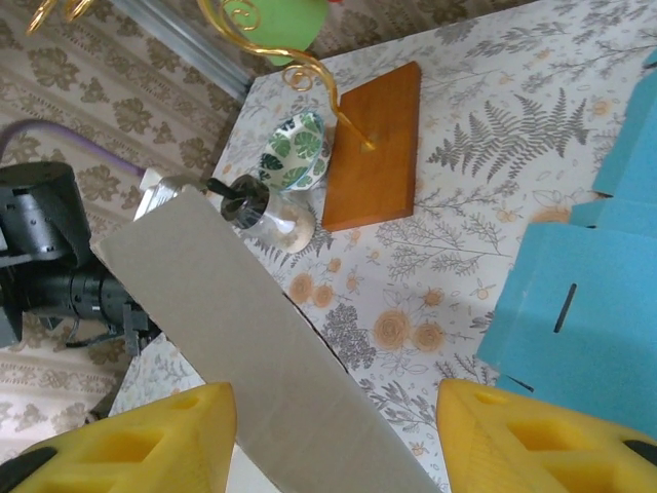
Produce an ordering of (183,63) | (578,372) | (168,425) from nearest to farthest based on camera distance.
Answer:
(168,425)
(578,372)
(183,63)

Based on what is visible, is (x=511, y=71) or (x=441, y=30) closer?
(x=511, y=71)

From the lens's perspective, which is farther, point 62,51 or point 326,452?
point 62,51

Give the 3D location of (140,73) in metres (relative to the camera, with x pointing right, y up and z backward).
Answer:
(-0.357, 0.322, -0.740)

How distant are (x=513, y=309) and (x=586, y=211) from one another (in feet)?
0.32

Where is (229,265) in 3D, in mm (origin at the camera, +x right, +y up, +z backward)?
(-27, -5, -108)

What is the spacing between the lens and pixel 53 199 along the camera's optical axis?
282 mm

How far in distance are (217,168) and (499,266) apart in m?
0.59

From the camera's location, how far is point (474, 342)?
1.142ft

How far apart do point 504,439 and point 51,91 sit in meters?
0.81

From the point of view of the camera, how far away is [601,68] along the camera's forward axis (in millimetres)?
365

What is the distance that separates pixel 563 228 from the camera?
31.2 cm

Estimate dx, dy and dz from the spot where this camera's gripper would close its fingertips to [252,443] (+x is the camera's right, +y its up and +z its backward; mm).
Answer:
(-21, -12, -4)

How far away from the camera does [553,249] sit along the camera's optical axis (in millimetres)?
312

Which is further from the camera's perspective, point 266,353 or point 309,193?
point 309,193

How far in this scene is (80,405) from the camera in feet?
2.45

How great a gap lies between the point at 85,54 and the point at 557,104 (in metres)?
0.73

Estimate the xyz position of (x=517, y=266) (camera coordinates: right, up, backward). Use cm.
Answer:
(15.8, -1.7, -33.8)

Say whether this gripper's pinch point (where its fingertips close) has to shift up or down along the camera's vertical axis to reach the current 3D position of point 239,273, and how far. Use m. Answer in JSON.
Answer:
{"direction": "up", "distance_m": 0.028}

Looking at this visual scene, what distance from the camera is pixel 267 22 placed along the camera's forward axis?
375mm

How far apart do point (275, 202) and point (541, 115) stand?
0.976 ft

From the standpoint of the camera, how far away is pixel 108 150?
720 millimetres

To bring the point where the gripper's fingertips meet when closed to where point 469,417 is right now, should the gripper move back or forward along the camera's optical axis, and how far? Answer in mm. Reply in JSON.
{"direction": "back", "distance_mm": 20}

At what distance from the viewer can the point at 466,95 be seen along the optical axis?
0.45 m

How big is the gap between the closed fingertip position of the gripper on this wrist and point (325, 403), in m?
0.01

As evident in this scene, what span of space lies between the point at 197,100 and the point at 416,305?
0.67 metres

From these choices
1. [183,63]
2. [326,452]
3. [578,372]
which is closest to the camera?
[326,452]
